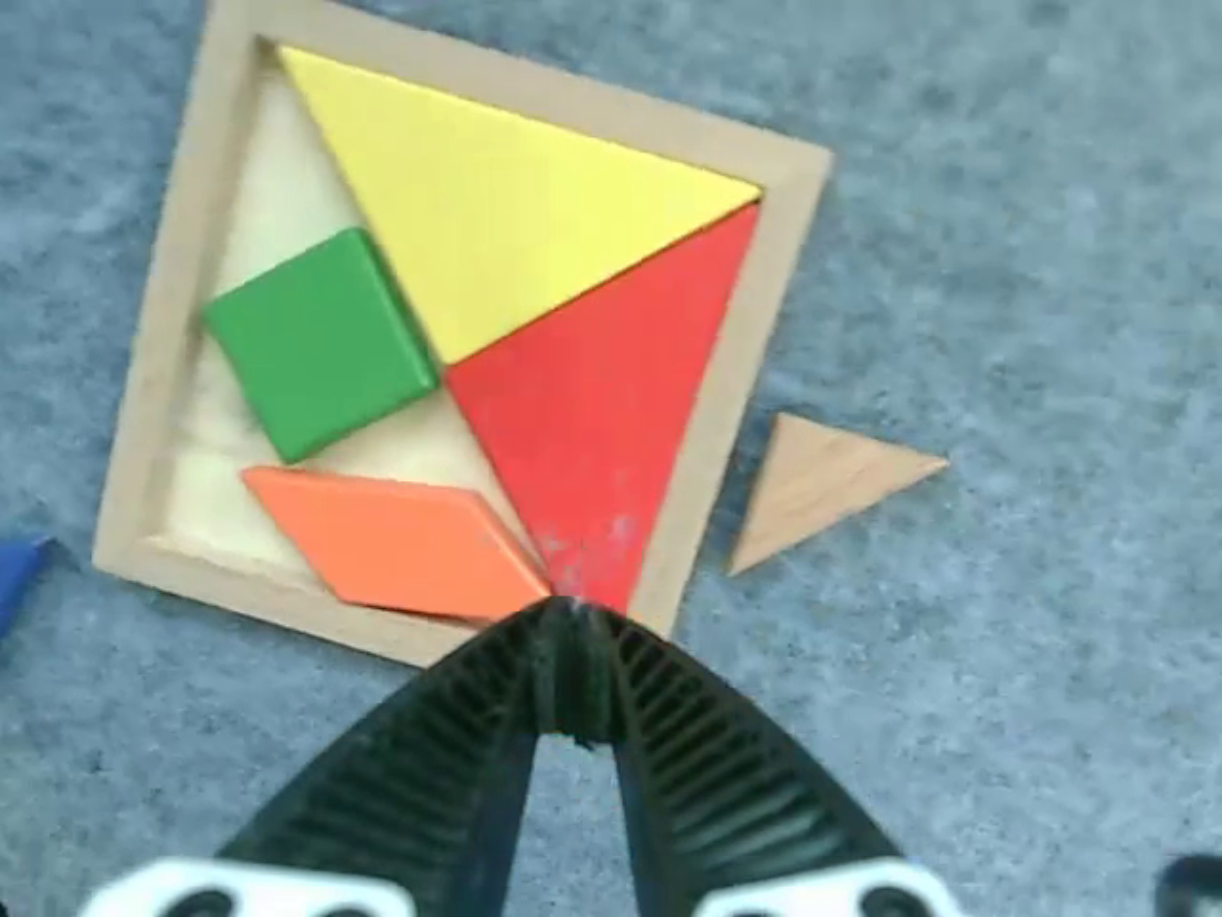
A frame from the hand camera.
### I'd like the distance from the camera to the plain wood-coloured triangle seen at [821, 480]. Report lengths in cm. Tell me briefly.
Around 16.9 centimeters.

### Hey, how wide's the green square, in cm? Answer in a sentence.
My estimate is 3.7 centimeters.

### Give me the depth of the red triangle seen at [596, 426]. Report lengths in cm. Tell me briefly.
16.9 centimeters.

